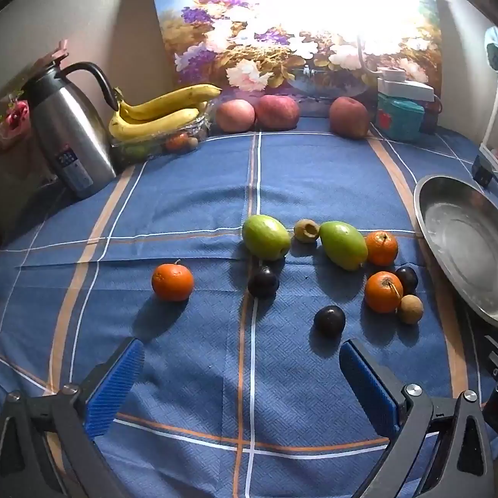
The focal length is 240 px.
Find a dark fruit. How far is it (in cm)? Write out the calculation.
Location: (330, 320)
Opposite edges: (321, 334), (339, 307)
Span in the image = √((339 - 321)² + (334 - 307)²) = 32 px
True span ≈ 2.5 cm
Distance from the camera = focal length × true span / span in the image = 240 × 2.5 / 32 = 18.8 cm
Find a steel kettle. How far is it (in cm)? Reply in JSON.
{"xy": [70, 132], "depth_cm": 25.7}
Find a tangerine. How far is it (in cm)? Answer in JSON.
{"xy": [383, 293], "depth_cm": 16.4}
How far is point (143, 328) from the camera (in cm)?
20.8
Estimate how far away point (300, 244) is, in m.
0.231
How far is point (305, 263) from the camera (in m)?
0.219
